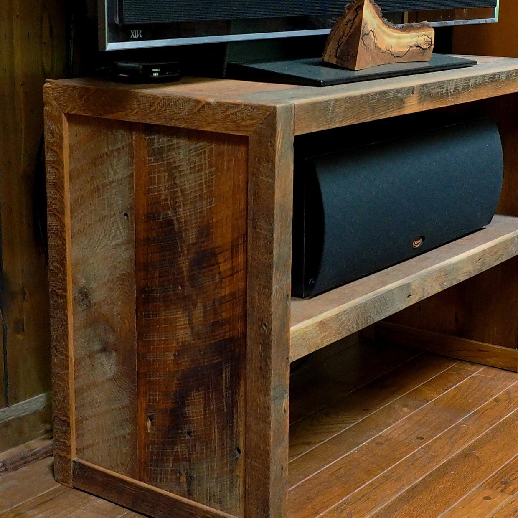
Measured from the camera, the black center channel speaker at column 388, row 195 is 3.54 m away.
